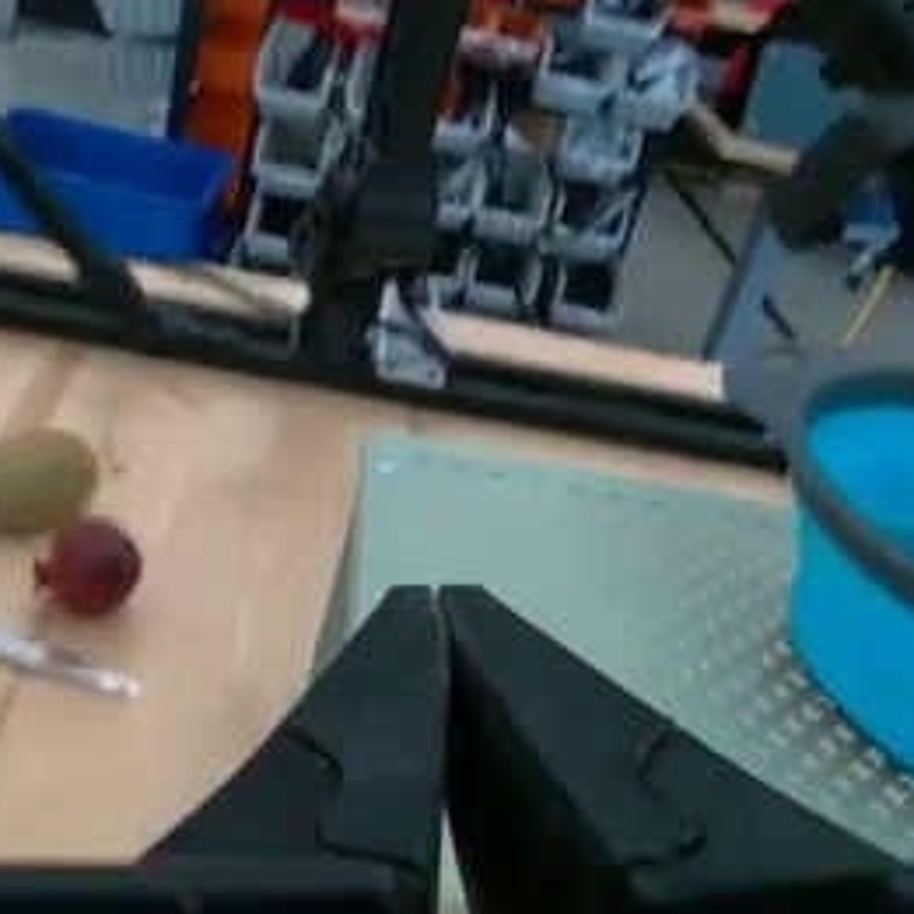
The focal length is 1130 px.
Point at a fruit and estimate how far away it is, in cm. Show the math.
Pixel: (92, 565)
Opposite edges: (67, 609), (115, 523)
Size in pixels = √((115 - 67)² + (609 - 523)²) = 98 px
Real size ≈ 4.8 cm
Distance from the camera = focal length × real size / size in pixels = 1130 × 4.8 / 98 = 55.3 cm
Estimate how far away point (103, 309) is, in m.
0.832
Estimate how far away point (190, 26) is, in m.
2.621
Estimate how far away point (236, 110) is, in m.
2.710
